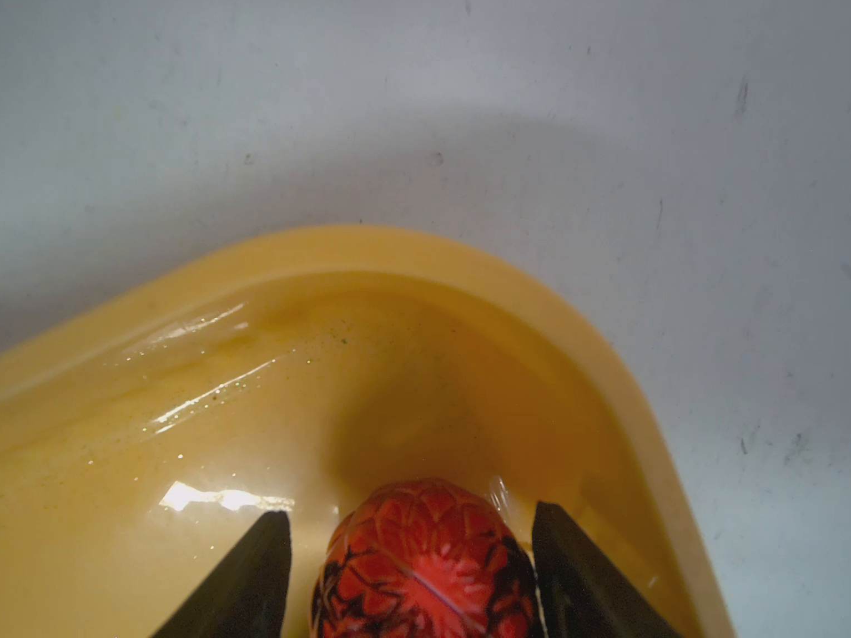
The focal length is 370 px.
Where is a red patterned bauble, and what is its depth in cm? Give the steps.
Position in the image: (425, 561)
Edge pixels: (327, 558), (529, 558)
Span in the image = 529 - 327 = 202 px
Actual span ≈ 4.3 cm
Distance from the camera = focal length · actual span / span in the image = 370 · 4.3 / 202 = 7.9 cm
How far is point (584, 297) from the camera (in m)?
0.122
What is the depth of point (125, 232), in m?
0.112
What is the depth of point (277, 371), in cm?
11.0
